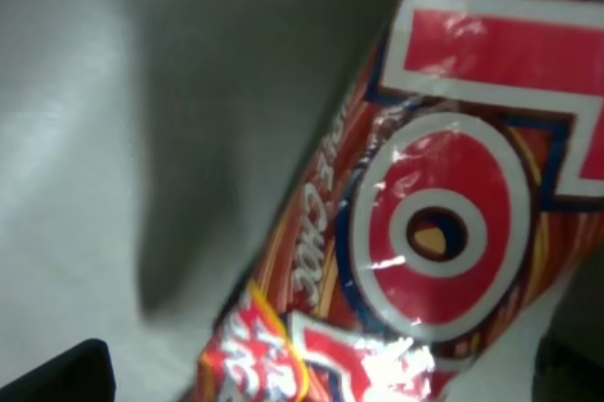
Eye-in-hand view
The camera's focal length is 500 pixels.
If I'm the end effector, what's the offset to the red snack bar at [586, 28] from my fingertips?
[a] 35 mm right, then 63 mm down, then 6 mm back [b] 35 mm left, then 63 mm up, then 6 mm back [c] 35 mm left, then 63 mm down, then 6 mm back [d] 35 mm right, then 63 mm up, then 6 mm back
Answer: d
